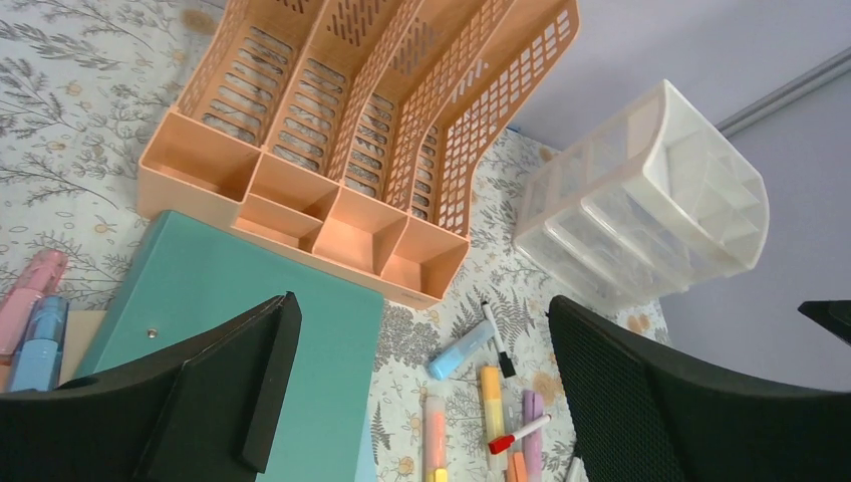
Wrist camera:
1. gripper has to go right for the spot at (231, 301)? Yes or no?
no
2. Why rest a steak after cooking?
Resting lets the juices redistribute so the meat stays moist when cut.
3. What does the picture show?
A gripper's dark fingers reach over a floral-patterned surface holding desk organizers, a teal box-like object, and assorted markers and pens.
4. By how much should the gripper move forward to bring its tips level with the spot at (231, 301)? (Unit: centimeters)
roughly 13.5 cm
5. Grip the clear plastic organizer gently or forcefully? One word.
Gently
6. How far does the highlighters at (491, 392) sit from the gripper fingertips? (Unit: centimeters)
roughly 41.6 cm
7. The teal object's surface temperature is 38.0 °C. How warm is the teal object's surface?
38.0 °C
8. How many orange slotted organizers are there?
There is one orange slotted organizer.
